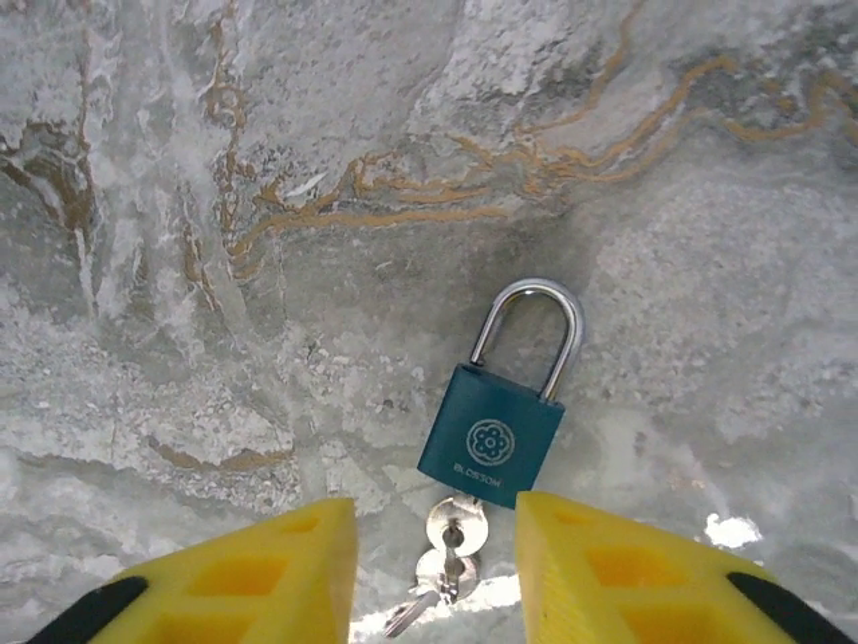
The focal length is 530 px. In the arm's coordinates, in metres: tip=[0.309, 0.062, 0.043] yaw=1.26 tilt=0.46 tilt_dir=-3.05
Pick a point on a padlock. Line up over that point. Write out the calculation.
Padlock: pixel (492, 435)
Where the gripper would land: (453, 485)
Error right in the picture ≈ 0.008 m
Error up in the picture ≈ 0.012 m
Picture right, in the arm's axes = (cos(yaw), sin(yaw)) = (cos(1.26), sin(1.26)) = (0.306, 0.952)
Picture up, in the arm's axes = (-sin(yaw), cos(yaw)) = (-0.952, 0.306)
Move = error right × picture right + error up × picture up = 0.008 × (0.306, 0.952) + 0.012 × (-0.952, 0.306) = (-0.009, 0.011) m
Goal = tip + move = (0.309, 0.062) + (-0.009, 0.011) = (0.300, 0.073) m
Distance to move = √((-0.009)² + 0.011²) = 0.014 m
Lined up already (within 0.02 m)? 0.014 < 0.02, so yes
